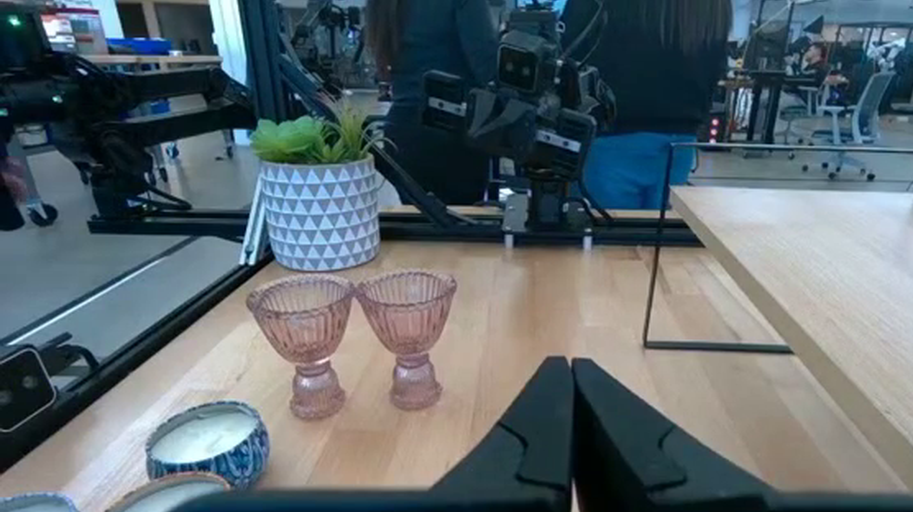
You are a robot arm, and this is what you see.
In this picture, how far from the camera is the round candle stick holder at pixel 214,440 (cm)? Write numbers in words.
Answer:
Thirty-one centimetres.
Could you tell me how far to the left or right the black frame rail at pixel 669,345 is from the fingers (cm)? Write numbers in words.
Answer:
Right by twelve centimetres.
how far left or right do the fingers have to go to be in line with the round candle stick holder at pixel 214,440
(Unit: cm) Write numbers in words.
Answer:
Left by nineteen centimetres.
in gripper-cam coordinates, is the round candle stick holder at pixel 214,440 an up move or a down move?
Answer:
Down.
